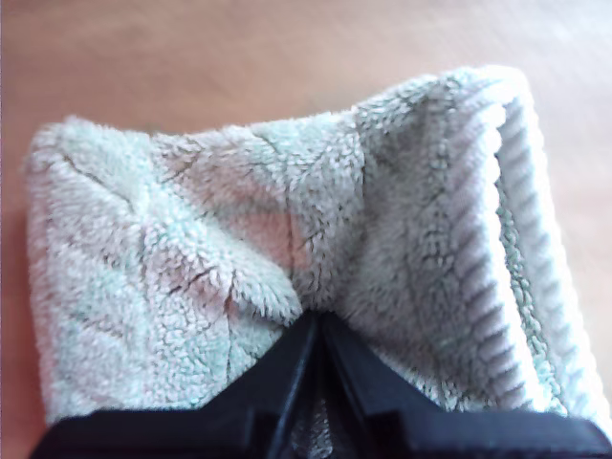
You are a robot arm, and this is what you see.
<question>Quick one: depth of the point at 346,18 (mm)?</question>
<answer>That's 144 mm.</answer>
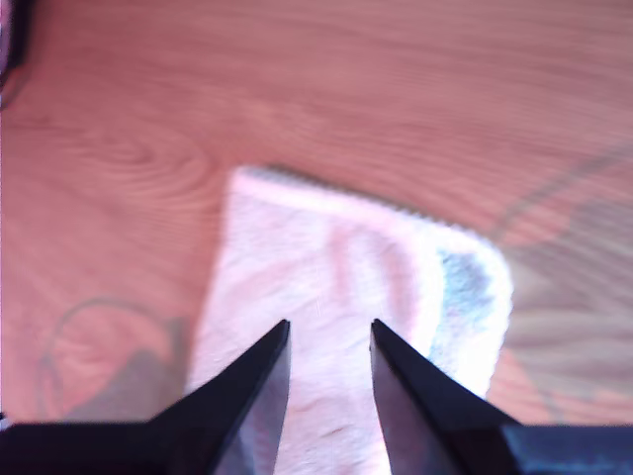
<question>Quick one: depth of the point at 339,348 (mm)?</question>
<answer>That's 195 mm.</answer>
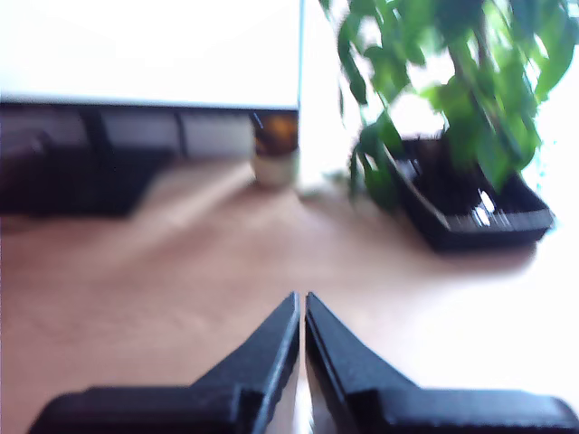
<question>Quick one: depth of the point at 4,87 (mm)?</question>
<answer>That's 417 mm.</answer>
